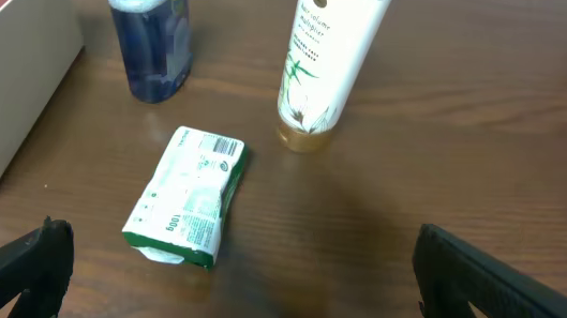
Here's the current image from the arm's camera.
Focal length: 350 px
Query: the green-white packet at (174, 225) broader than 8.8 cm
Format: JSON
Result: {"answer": false}
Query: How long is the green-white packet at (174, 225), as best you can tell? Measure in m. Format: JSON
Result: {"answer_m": 0.087}
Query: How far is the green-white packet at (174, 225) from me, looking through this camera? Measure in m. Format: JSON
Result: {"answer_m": 0.197}
